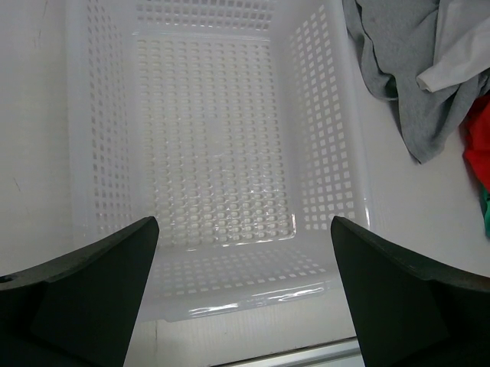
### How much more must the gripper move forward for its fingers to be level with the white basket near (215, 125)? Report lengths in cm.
21.2

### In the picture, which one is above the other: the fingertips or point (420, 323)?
the fingertips

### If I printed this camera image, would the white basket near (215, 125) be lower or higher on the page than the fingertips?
higher

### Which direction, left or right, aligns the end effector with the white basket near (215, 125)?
left

